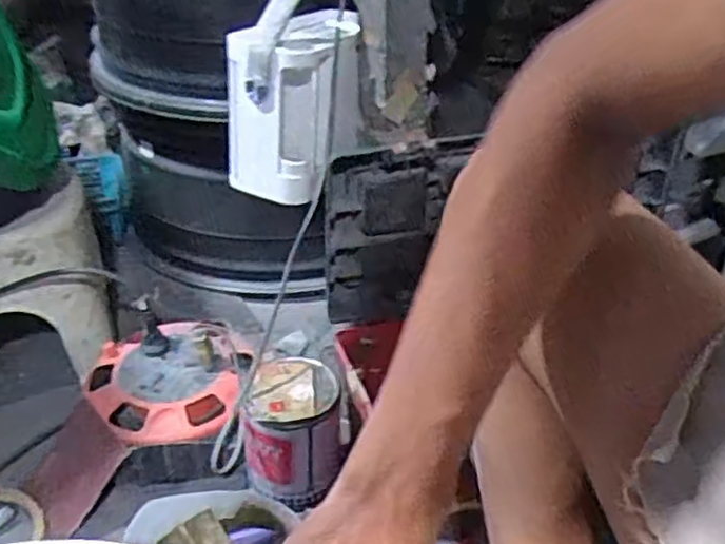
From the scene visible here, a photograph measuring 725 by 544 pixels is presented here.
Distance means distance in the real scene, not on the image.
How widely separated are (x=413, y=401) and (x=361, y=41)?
46.1cm

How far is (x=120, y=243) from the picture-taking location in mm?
1147

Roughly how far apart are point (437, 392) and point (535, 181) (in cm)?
11.1

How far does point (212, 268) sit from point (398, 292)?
38.5 cm

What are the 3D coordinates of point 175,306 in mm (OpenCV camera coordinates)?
(-276, 50, 1063)

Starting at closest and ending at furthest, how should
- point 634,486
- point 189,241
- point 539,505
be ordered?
point 634,486 → point 539,505 → point 189,241

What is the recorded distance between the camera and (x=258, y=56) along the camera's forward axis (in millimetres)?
660

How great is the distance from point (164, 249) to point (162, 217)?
0.183 ft

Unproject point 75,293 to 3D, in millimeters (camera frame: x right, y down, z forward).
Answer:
(-339, 26, 851)

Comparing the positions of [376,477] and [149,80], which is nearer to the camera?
[376,477]

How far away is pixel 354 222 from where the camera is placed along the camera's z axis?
75.0 centimetres

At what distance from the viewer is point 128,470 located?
2.483ft

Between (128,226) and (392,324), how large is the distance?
22.03 inches

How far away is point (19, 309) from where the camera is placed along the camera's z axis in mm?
831

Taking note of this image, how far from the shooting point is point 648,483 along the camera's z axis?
15.66 inches

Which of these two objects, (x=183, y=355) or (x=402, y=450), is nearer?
(x=402, y=450)

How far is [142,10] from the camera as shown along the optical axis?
3.024 feet

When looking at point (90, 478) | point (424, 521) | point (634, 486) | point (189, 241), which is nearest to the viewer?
point (424, 521)

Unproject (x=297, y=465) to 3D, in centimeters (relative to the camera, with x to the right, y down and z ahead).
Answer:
(-6.6, 19.8, 74.1)

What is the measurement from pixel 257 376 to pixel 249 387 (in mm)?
16

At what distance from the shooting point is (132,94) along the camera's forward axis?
960 millimetres

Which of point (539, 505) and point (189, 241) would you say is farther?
point (189, 241)

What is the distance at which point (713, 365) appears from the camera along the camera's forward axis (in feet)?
1.330
